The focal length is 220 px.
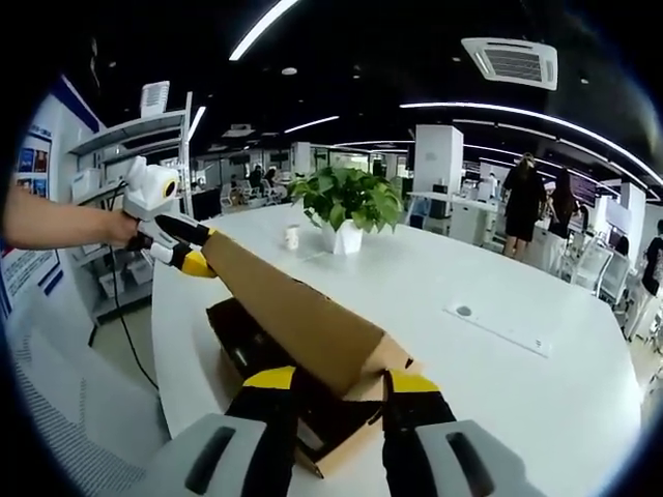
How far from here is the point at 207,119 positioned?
3.57 m

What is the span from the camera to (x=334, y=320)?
117mm

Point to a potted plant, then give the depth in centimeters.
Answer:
[346,202], 64.8 centimeters

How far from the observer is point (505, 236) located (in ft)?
7.63

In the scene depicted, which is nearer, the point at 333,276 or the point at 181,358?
the point at 181,358

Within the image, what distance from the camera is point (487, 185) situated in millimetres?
4253

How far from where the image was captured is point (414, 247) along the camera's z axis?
85.1 centimetres

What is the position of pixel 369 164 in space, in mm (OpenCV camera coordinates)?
(860, -2963, 5778)

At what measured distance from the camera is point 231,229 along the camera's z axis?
111.3cm

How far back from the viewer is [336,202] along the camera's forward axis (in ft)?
2.11

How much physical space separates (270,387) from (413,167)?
6.22 meters

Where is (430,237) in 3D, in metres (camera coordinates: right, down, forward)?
(0.440, -0.141, 0.990)

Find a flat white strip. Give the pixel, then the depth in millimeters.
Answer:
(498,326), 392 millimeters

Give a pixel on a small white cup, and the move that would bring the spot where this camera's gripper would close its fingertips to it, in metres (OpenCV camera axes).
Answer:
(292, 238), offset (-0.184, -0.159, 0.662)

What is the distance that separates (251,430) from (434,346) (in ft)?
1.26

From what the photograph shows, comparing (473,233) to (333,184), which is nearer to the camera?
(333,184)

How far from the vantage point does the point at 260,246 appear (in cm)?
83.9

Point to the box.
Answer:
(244,337)

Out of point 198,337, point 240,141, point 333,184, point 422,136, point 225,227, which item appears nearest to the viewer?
point 198,337

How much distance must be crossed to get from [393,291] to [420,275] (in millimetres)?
135

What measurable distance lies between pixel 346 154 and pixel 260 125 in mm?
2698
